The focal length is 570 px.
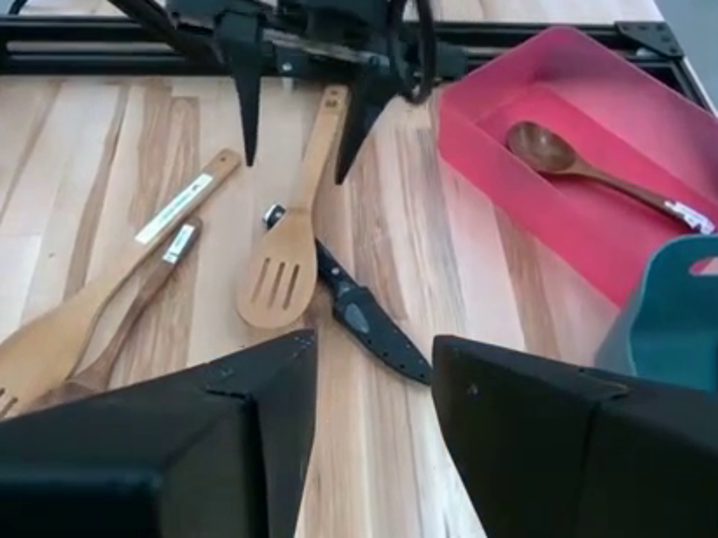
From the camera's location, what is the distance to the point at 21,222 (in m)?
0.474

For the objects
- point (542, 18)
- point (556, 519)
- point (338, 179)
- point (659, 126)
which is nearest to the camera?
point (556, 519)

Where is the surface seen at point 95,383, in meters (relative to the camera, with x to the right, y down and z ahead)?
(-0.191, 0.083, 0.399)

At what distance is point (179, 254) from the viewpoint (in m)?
0.461

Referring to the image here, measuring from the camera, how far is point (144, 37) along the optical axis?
23.31 inches

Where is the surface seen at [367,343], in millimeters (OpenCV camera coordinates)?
(6, 56, 431)

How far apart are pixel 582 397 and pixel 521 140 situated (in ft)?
1.725

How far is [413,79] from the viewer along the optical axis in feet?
1.182

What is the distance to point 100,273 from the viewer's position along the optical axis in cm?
45.5

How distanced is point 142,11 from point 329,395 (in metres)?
0.399

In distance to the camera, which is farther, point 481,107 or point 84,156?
point 481,107

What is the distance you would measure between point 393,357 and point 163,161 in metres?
0.286

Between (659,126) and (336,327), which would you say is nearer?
(336,327)

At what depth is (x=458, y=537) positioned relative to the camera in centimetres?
37.4

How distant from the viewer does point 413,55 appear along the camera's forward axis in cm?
35.6

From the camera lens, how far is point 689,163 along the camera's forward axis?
551 mm

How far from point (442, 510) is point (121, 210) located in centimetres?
35.8

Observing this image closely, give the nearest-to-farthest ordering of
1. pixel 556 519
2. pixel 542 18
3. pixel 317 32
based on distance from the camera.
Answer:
pixel 556 519 < pixel 317 32 < pixel 542 18

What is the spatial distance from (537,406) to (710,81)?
7.876ft

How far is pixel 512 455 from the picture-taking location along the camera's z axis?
8.0 centimetres

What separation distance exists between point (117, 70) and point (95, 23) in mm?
67

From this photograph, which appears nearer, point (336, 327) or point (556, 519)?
point (556, 519)

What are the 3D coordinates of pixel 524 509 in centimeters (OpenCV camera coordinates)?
(2.2, 3.2, 7.8)
